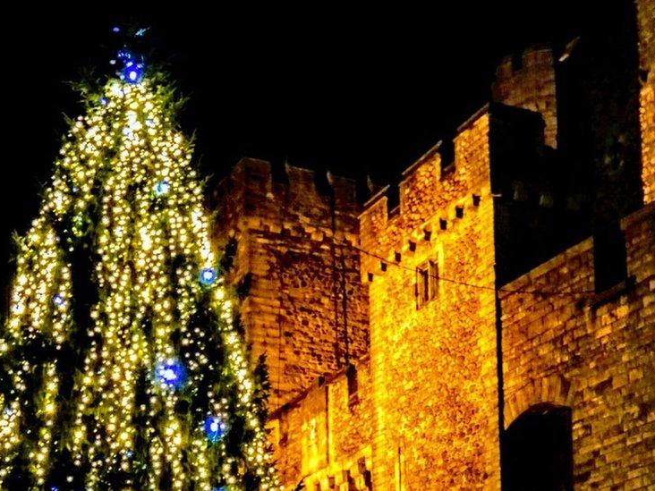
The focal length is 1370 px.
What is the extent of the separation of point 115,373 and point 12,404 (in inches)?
65.4

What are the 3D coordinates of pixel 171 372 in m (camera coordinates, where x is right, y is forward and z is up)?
(-2.24, 19.62, -1.82)

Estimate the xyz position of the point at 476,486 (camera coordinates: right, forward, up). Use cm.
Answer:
(224, 2063, -363)

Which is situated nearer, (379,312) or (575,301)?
(575,301)

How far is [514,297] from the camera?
20507mm

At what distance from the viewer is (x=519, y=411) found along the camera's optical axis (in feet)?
65.5

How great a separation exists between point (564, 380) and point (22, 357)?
25.5 ft

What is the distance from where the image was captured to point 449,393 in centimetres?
2161

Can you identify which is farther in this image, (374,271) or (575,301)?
(374,271)

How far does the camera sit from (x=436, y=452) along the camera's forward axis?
21.7 metres

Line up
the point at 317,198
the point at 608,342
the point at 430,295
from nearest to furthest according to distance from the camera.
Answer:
the point at 608,342 → the point at 430,295 → the point at 317,198

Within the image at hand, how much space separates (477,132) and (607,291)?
14.4 ft

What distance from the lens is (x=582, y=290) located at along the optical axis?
19028 mm

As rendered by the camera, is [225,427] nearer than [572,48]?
Yes

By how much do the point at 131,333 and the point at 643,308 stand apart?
717cm

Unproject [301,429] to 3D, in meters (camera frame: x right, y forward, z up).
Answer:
(-0.53, 27.34, -3.68)

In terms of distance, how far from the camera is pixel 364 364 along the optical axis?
2499 cm

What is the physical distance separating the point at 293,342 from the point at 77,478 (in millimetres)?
12194

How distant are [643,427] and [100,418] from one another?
745 cm

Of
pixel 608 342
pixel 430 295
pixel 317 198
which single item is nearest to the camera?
pixel 608 342

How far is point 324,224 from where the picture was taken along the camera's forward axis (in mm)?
32282

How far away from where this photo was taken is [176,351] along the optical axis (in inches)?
776

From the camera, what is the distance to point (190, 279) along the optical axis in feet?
65.8
